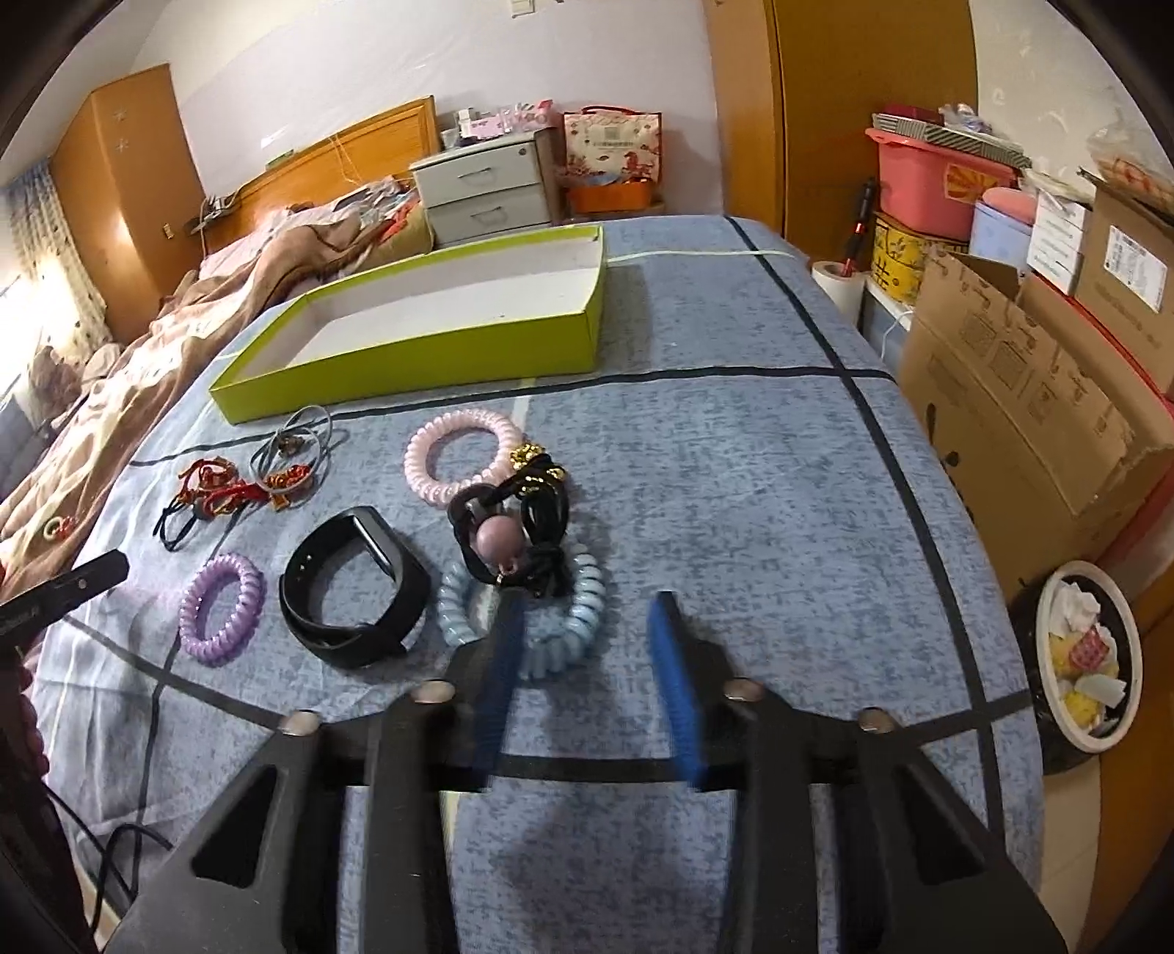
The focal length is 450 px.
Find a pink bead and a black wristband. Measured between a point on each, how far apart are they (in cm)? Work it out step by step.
Pink bead: at (499, 544), depth ≈ 13.3 cm
Black wristband: at (348, 647), depth ≈ 11.7 cm
Gap in the image plane ≈ 5.5 cm
Depth gap = 13.3 − 11.7 = 1.6 cm
Total distance = √(gap in the image plane² + depth gap²) = √(5.5² + 1.6²) = 5.7 cm
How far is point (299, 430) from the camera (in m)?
0.213
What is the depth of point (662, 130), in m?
1.253
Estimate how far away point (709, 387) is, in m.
0.189
